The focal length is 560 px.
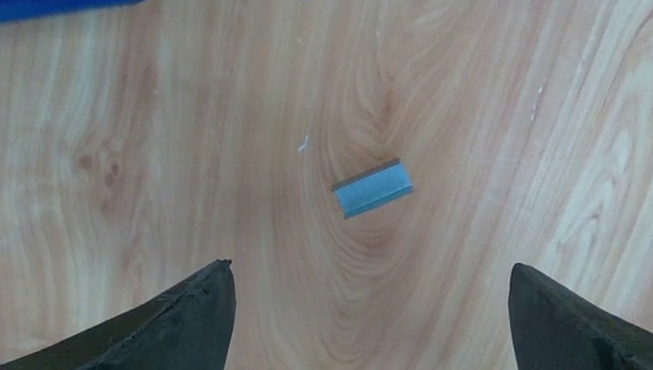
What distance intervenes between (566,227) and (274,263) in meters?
0.118

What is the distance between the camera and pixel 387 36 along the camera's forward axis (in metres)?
0.200

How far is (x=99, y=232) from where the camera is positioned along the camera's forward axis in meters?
0.232

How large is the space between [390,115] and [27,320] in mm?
178

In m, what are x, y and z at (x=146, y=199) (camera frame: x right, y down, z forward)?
(-0.070, 0.006, 0.226)

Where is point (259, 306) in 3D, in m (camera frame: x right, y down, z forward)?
(-0.028, 0.051, 0.235)

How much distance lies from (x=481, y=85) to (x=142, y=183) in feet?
0.443

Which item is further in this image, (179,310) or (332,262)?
(332,262)

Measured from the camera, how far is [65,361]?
0.084 meters

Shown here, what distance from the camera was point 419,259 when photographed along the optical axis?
223 millimetres

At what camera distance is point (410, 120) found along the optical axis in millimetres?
208

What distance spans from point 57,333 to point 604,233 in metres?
0.234

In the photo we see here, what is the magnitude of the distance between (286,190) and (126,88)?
2.73 inches

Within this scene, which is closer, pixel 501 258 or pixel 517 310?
pixel 517 310

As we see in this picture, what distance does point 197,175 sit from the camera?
8.71 inches

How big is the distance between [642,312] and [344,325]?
0.126 m

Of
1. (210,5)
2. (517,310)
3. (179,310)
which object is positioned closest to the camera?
(179,310)

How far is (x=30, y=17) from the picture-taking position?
0.680 feet

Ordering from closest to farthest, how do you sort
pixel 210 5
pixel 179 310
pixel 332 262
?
1. pixel 179 310
2. pixel 210 5
3. pixel 332 262

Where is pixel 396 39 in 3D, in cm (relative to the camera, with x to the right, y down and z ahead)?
(2.5, -5.2, 20.0)

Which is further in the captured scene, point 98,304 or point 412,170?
point 98,304

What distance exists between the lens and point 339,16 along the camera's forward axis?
0.200 m

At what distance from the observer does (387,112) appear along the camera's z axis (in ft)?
0.682
